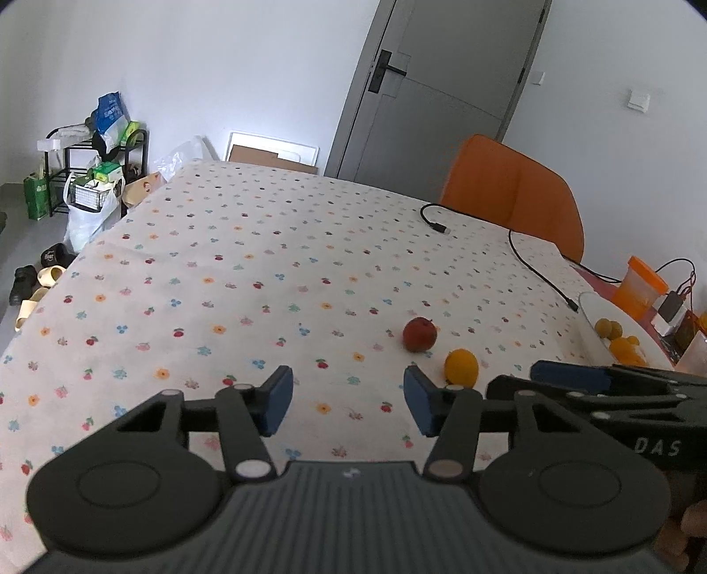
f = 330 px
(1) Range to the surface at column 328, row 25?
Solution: Its depth is about 117.5 cm.
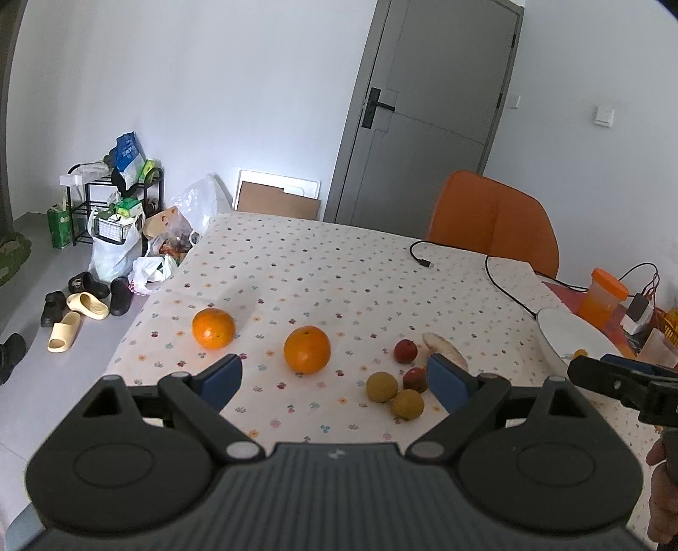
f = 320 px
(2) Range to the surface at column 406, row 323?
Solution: Its depth is about 37.6 cm.
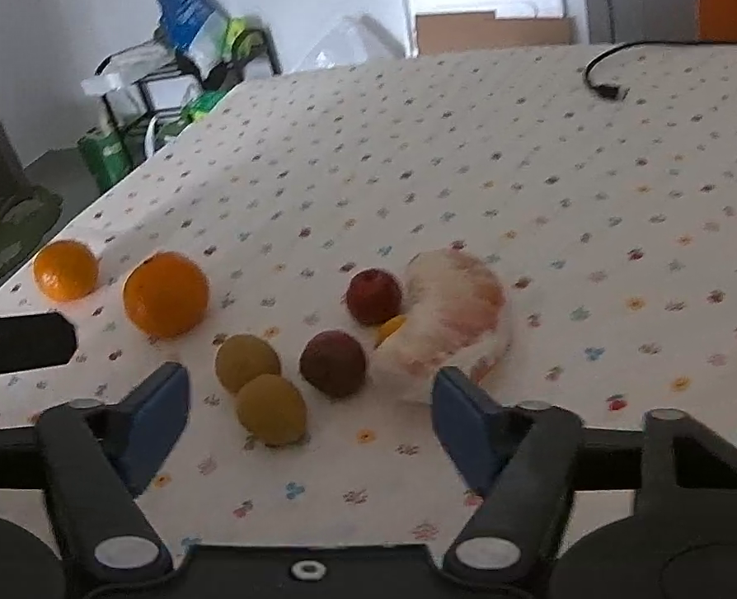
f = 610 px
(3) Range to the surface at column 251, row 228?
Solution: Its depth is about 36.4 cm.
